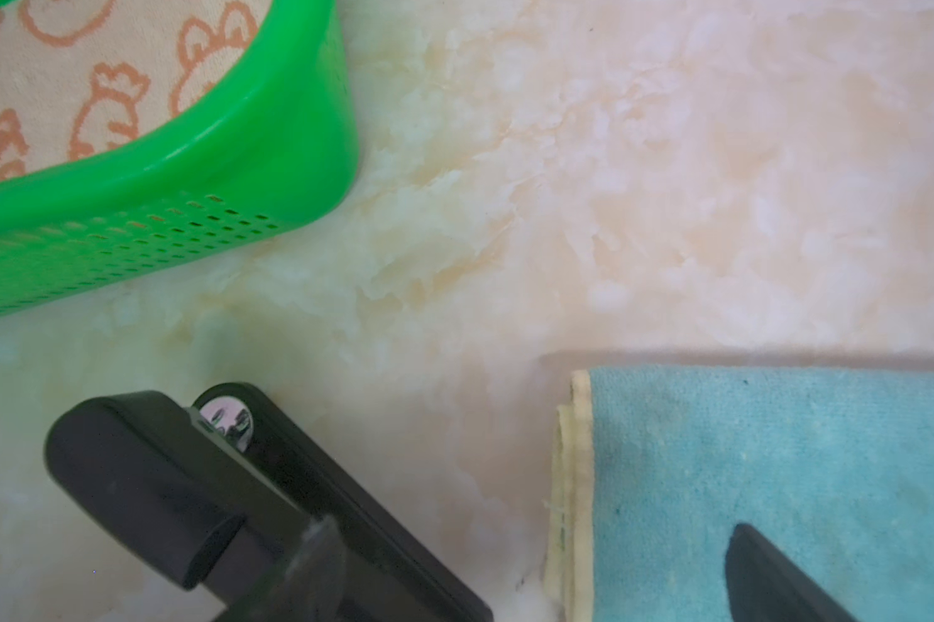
Prompt: If x were measured rightward from the left edge, which of the cloth seen at 74,68 and the image centre would have the higher x, the object or the centre? Answer in JSON.
Response: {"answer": "the centre"}

Prompt: If I pad the canvas so the green basket seen at 107,201 ends up centred, which side needs the extra padding, left or right? Answer in JSON.
Response: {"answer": "left"}

